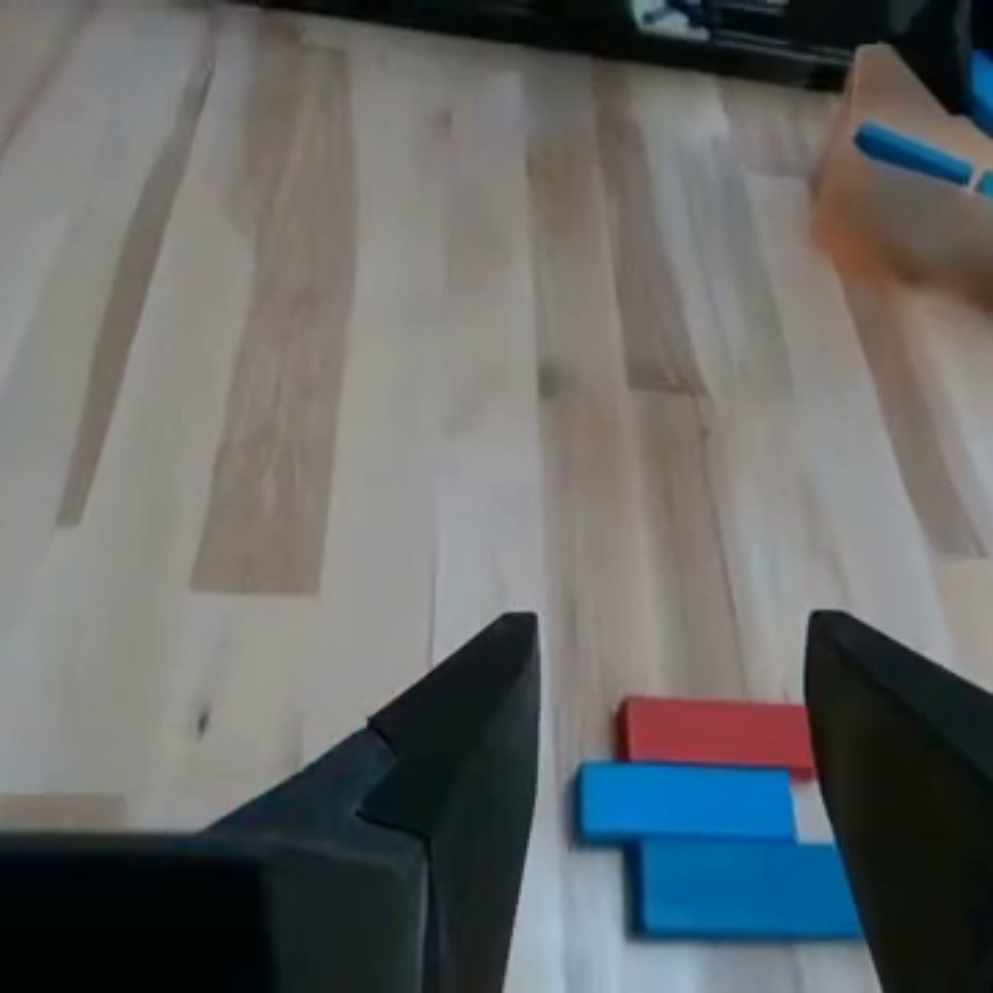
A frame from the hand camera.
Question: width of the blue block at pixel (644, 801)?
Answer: 0.9 inches.

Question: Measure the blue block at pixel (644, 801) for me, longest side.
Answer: 3.0 inches.

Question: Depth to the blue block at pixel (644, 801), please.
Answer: 11.9 inches.

